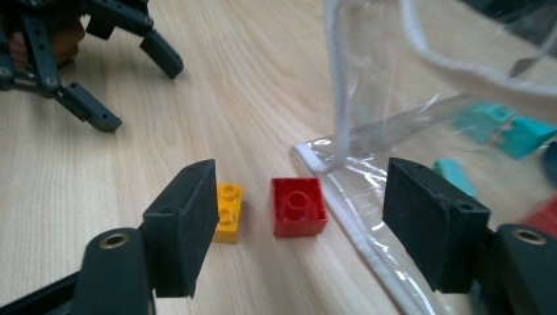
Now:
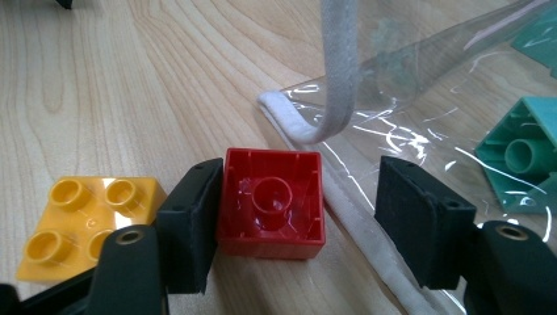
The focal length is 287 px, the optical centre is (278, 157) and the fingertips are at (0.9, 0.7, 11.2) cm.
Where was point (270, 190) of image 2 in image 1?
[297, 198]
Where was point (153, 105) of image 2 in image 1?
[228, 145]
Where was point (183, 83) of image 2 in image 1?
[246, 133]
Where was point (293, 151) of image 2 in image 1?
[307, 177]
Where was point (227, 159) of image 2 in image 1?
[272, 183]
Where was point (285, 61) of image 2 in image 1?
[308, 123]
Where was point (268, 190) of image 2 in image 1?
[296, 198]
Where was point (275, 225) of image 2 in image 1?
[299, 216]
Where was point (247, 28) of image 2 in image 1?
[284, 99]
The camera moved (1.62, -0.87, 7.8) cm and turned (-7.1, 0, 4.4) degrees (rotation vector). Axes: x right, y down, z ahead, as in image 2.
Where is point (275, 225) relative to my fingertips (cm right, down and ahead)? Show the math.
Same point in image 1: (299, 216)
Lens distortion: small
Without the rotation = (299, 216) rotated by (7.1, 0, -4.4) degrees = (302, 178)
Parallax in y = 178 - 225 = -47 px
Pixels from centre = 178 - 157 = 21 px
Depth = (focal length * move down - pixels from centre * move ahead) / parallax = (287 * (-0.87) - 21 * 7.8) / (-47) = (-249.69 - 163.8) / (-47) = -413.49 / (-47) = 8.8 cm
Right of the camera = (x - centre x) * depth / focal length = (275 - 278) * 8.8 / 287 = -0.1 cm
Down from the camera = (y - centre y) * depth / focal length = (225 - 157) * 8.8 / 287 = 2.1 cm
Offset = (right, down, depth) - fingertips = (-0.1, 2.1, 8.8) - (0.9, 0.7, 11.2) = (-1.0, 1.4, -2.4) cm
If I closed now, would that point be between the fingertips? maybe
